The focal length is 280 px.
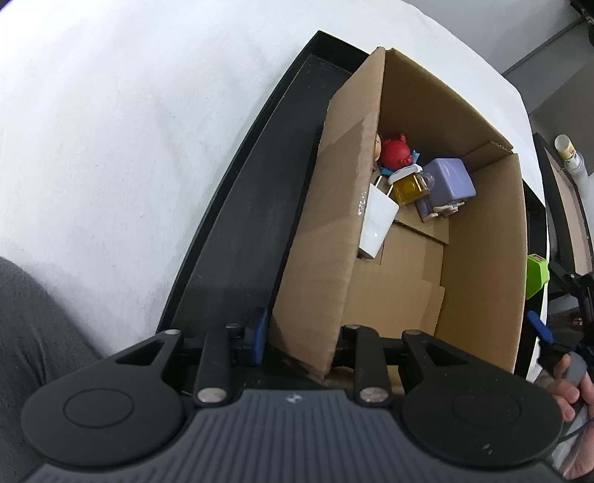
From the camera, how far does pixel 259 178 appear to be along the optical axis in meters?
0.20

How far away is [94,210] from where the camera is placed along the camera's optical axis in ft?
0.53

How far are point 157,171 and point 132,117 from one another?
61mm

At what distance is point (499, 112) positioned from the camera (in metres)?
0.35

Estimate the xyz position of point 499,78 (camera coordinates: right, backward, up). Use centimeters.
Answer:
(46.2, -39.6, 38.4)

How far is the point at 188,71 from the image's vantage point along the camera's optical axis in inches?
7.90

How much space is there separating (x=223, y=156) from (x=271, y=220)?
60 millimetres

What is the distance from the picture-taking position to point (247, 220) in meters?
0.19

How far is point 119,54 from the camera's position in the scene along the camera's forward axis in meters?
0.18

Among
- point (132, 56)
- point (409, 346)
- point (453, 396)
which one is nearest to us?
point (453, 396)

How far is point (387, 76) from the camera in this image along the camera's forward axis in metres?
0.16

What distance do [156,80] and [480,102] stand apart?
0.47 metres

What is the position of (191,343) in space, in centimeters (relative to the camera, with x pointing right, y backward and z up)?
(-3.7, -9.3, -3.4)

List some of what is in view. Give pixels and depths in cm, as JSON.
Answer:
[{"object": "red figurine", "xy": [396, 151], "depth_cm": 20.8}, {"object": "small yellow jar", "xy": [408, 187], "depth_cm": 20.9}, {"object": "white charger plug", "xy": [377, 219], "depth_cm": 19.4}, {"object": "white cloth", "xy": [111, 130], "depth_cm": 17.3}, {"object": "black tray", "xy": [237, 230], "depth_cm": 18.8}, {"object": "open cardboard box", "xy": [482, 237], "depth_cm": 18.6}]

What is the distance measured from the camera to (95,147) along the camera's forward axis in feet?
0.55

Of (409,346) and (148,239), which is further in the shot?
(148,239)

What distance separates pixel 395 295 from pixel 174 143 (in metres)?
0.20

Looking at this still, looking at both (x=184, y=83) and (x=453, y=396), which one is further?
(x=184, y=83)
